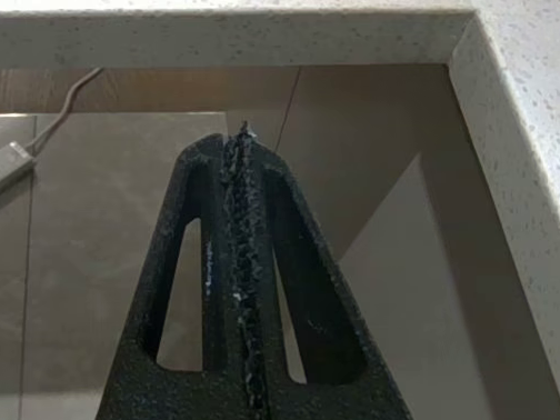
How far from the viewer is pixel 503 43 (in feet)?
1.035

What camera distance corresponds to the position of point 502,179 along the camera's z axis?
0.313 meters

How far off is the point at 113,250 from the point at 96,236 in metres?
0.040

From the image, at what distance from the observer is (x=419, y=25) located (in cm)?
32.8

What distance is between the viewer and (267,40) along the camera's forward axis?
0.325m

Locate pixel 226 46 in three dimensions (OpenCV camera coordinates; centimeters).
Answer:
(-2.5, -7.4, 32.3)

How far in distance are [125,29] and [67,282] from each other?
0.870 meters

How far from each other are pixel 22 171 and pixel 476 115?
1.014 metres

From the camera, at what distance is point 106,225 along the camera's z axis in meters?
1.172

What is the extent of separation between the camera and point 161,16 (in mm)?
301

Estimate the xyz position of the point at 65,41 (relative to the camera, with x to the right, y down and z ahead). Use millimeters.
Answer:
(-95, -75, 307)

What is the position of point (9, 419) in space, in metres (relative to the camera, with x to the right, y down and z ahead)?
(-0.386, 0.299, 0.982)

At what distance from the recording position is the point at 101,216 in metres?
1.181

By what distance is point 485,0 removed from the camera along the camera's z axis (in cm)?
32.7

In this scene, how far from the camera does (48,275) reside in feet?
3.643
